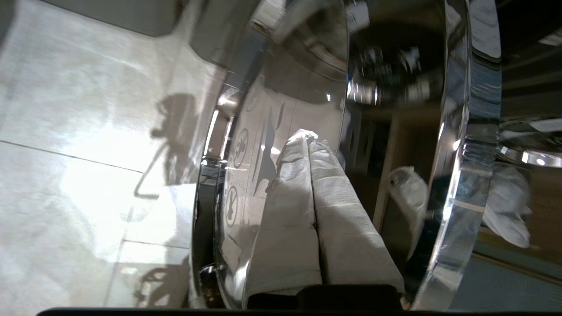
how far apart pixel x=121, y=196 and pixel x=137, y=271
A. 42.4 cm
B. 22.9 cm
B
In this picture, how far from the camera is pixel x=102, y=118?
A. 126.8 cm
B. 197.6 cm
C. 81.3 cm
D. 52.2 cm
C
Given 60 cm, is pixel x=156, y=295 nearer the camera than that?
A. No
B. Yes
A
